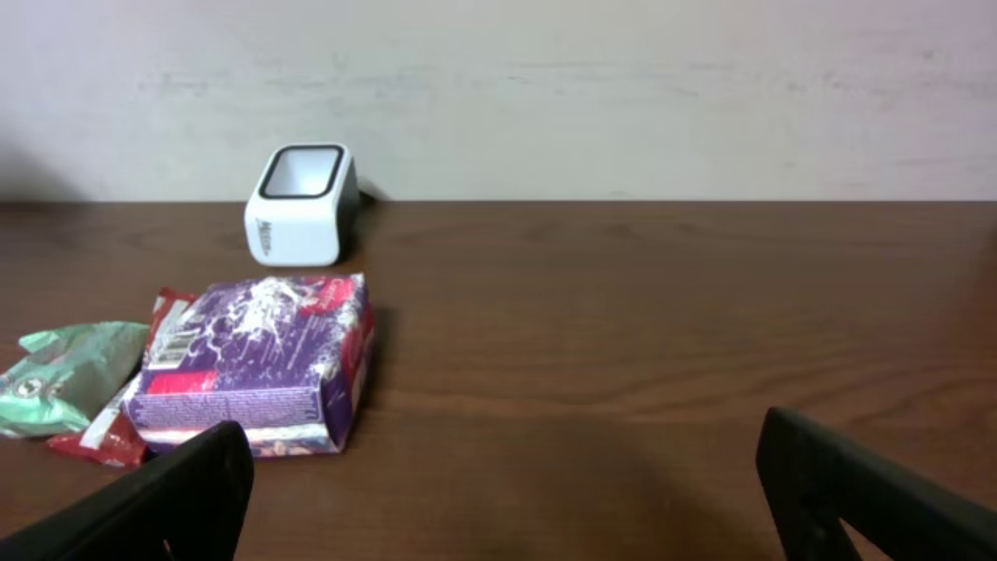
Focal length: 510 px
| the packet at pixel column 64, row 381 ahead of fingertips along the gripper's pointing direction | 6.8in |
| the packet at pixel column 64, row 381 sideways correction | left: 10.1in |
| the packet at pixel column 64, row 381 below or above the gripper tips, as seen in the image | above |
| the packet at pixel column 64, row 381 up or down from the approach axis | down |
